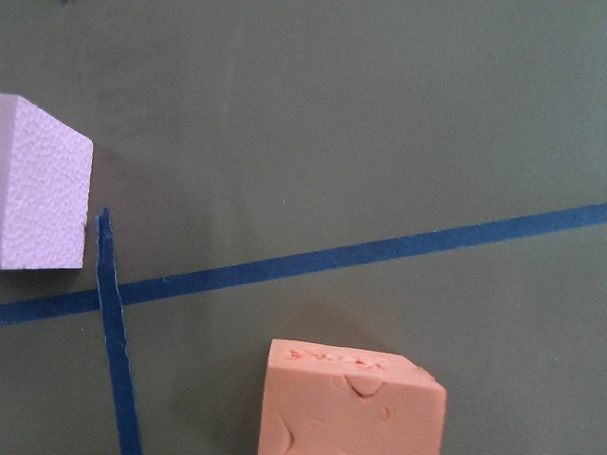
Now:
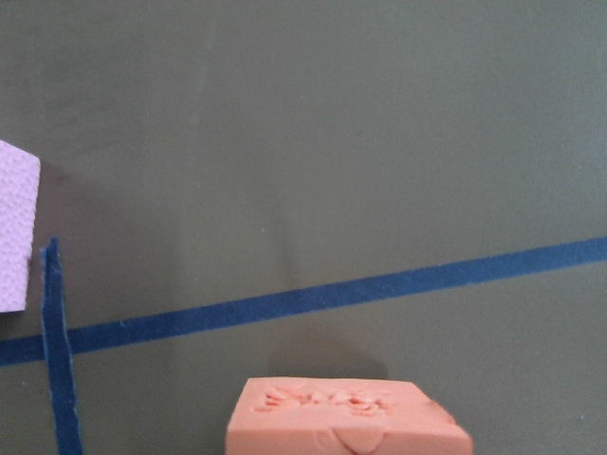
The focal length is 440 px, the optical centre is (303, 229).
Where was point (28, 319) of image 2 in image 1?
[85, 276]
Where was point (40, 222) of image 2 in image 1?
[94, 194]
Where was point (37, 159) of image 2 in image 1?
[90, 142]
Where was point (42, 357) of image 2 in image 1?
[97, 308]
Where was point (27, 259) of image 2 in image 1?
[83, 225]
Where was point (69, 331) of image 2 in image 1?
[120, 286]
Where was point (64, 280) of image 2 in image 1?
[115, 243]
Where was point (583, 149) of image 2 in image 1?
[561, 132]
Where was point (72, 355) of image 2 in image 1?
[123, 306]
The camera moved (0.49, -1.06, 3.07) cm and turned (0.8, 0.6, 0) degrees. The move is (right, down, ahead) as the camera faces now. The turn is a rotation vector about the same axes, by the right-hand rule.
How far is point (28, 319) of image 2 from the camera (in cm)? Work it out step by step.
In image 1: (85, 276)
Lens distortion: small
Corrected for the turn = (85, 276) rotated by (-0.8, -0.6, 0) degrees = (79, 282)
Parallax in x = 79 - 28 = 51 px
Pixels from centre = 79 - 303 = -224 px
Depth = (focal length × move right - pixels from centre × move ahead) / parallax = (440 × 0.49 - (-224) × 3.07) / 51 = (215.6 - (-687.68)) / 51 = 903.28 / 51 = 17.7 cm
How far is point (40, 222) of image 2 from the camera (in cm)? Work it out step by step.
In image 1: (94, 194)
Lens distortion: small
Corrected for the turn = (94, 194) rotated by (-0.8, -0.6, 0) degrees = (89, 200)
Parallax in x = 89 - 40 = 49 px
Pixels from centre = 89 - 303 = -214 px
Depth = (focal length × move right - pixels from centre × move ahead) / parallax = (440 × 0.49 - (-214) × 3.07) / 49 = (215.6 - (-656.98)) / 49 = 872.58 / 49 = 17.8 cm
